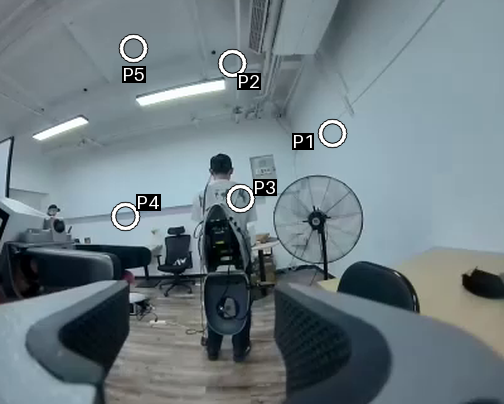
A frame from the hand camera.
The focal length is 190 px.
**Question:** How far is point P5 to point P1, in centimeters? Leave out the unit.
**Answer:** 299

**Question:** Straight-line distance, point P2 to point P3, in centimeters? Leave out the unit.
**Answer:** 253

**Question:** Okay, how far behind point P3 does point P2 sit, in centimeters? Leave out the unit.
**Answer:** 128

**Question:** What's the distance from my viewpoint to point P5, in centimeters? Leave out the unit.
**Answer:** 181

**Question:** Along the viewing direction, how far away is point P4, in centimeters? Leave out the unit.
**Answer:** 352

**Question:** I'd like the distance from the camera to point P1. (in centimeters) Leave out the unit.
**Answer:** 255

